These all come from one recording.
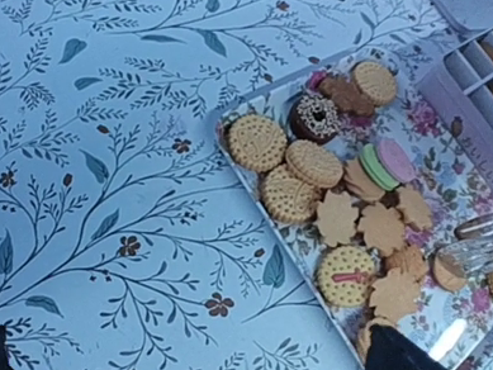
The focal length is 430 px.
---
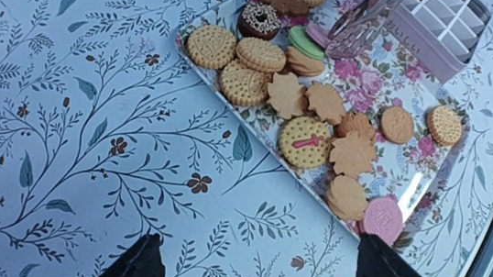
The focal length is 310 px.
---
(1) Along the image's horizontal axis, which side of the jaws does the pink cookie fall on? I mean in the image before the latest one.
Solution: right
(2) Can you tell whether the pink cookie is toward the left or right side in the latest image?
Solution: right
